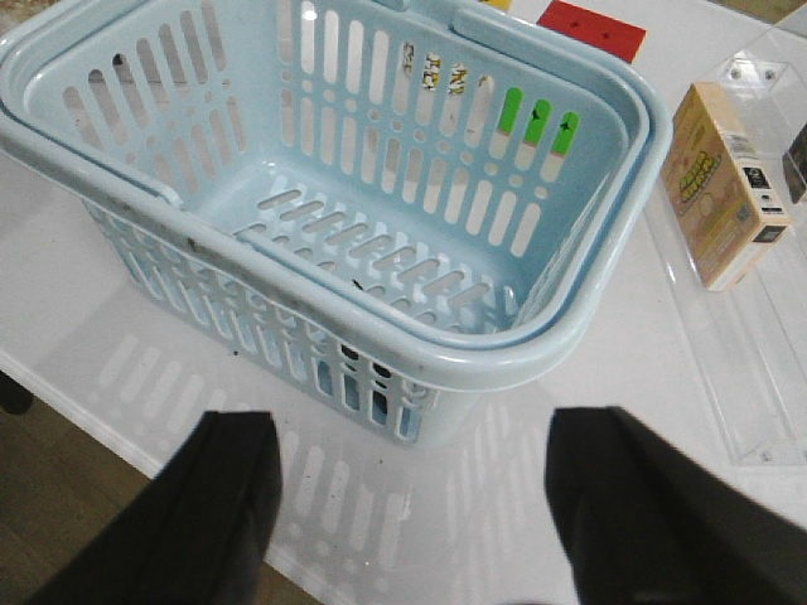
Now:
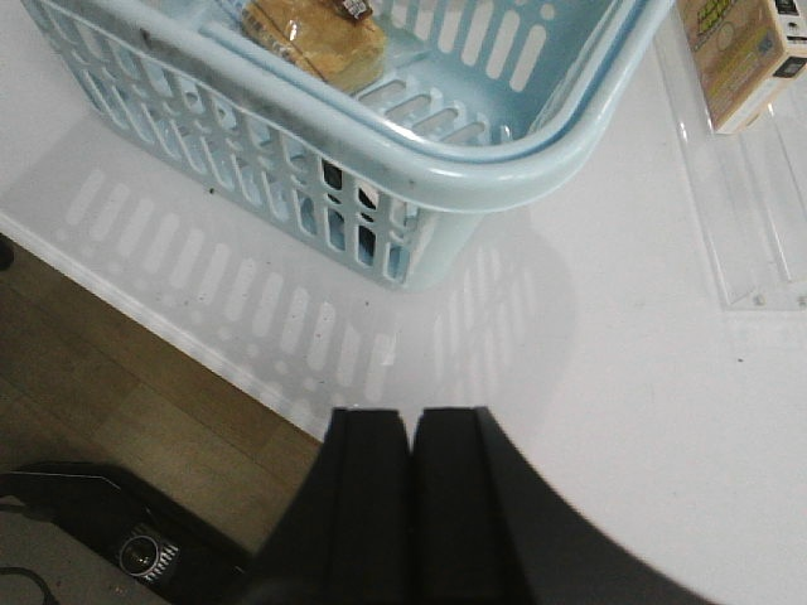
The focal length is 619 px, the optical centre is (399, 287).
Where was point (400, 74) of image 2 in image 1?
[410, 241]
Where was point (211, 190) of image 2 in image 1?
[235, 352]
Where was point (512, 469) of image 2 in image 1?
on the gripper
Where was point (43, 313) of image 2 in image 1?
[55, 457]
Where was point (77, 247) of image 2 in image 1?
[106, 410]
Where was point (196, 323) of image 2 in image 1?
hidden
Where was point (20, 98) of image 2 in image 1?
[66, 270]
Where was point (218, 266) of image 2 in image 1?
hidden
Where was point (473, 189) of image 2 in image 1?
[477, 373]
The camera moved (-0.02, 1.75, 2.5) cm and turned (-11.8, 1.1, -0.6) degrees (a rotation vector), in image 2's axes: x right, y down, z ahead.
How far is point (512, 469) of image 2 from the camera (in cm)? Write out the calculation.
In image 1: it moves with the camera, so can't triangulate
Depth: about 9.2 cm
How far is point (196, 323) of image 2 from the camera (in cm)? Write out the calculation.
In image 1: hidden, so can't triangulate
Depth: about 37.1 cm
